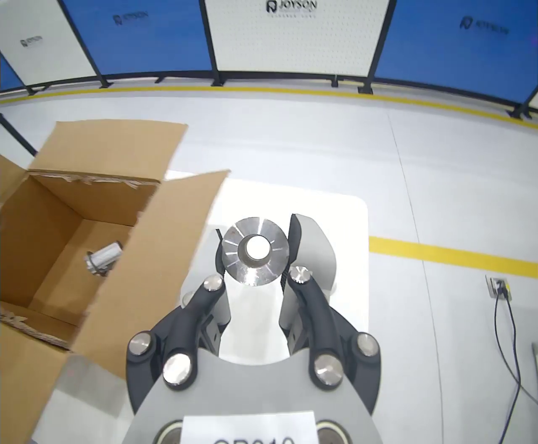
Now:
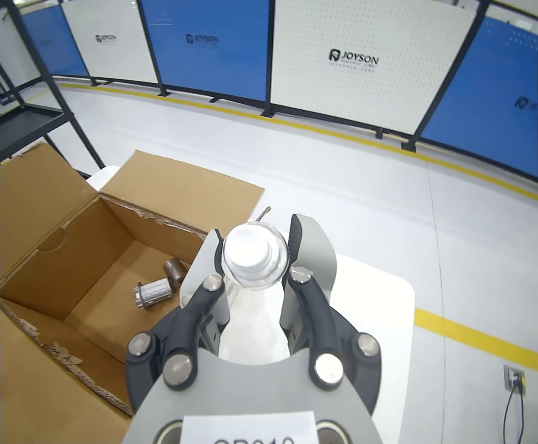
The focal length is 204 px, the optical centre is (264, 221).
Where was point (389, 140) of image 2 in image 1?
[345, 87]
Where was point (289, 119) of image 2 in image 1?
[241, 84]
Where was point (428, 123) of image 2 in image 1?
[379, 61]
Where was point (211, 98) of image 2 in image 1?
[155, 79]
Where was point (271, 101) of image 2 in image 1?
[219, 68]
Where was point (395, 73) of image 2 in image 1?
[337, 14]
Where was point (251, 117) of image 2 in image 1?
[201, 89]
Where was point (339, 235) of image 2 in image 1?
[310, 188]
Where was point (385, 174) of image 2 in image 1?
[346, 121]
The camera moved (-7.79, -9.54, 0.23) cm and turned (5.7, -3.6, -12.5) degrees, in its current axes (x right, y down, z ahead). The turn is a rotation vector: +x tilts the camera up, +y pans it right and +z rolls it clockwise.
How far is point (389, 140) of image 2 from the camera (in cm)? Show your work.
Match in image 1: (345, 87)
Lens distortion: too large to triangulate
Estimated depth: about 194.2 cm
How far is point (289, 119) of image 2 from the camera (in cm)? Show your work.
Match in image 1: (241, 84)
Lens distortion: too large to triangulate
Estimated depth: about 214.5 cm
